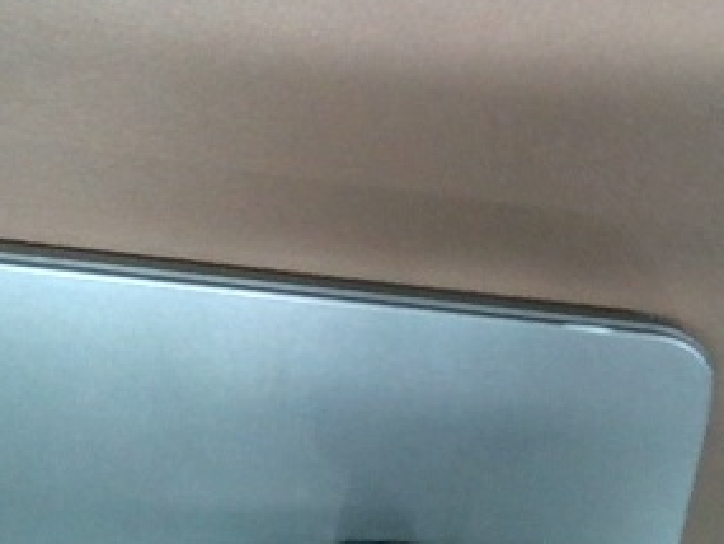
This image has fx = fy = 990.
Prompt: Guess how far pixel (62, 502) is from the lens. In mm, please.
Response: Approximately 162 millimetres

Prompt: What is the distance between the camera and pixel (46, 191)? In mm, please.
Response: Approximately 155 millimetres

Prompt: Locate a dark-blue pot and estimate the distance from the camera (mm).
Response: This image doesn't seem to have a dark-blue pot in it.

